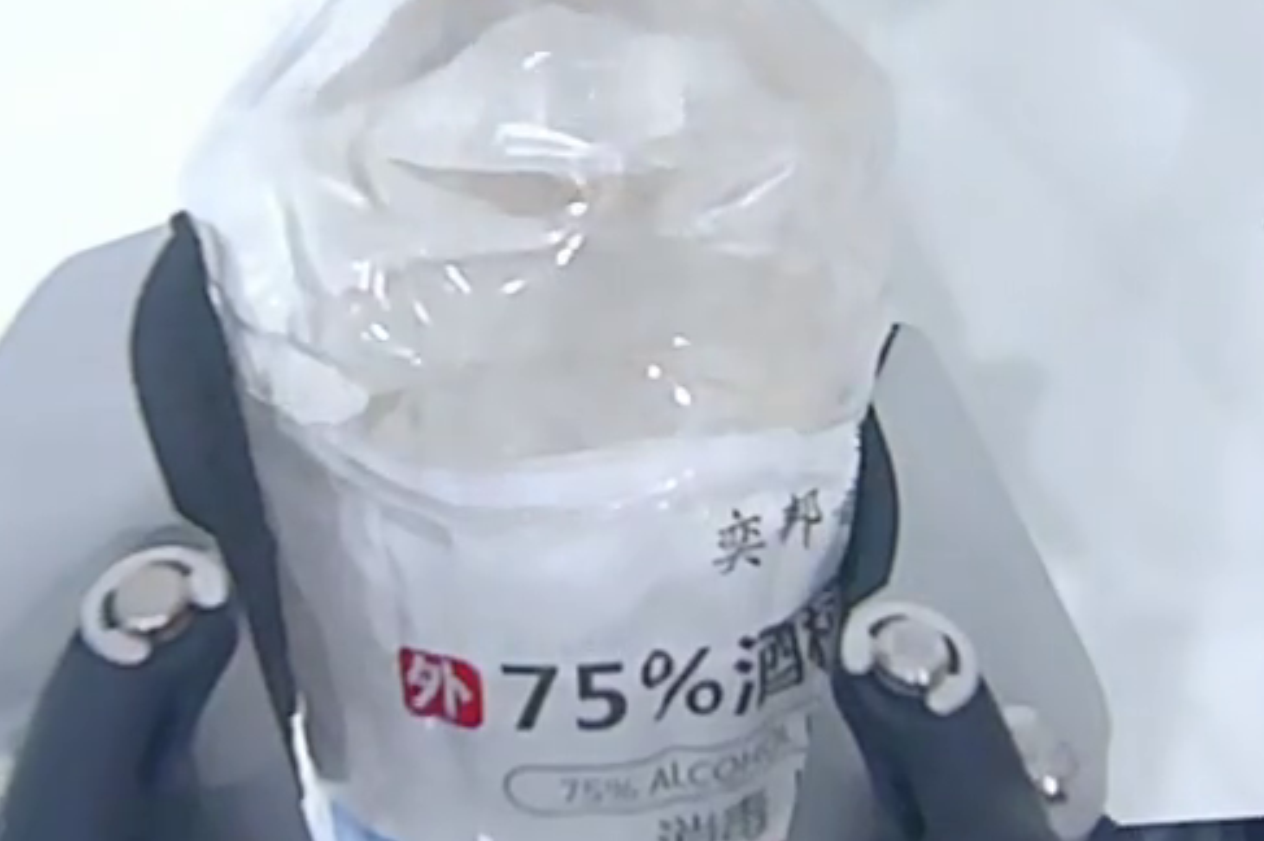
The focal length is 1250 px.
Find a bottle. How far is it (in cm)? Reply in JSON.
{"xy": [546, 214], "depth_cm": 9.2}
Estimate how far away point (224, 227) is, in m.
0.103
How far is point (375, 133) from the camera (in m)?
0.093
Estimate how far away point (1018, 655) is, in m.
0.098
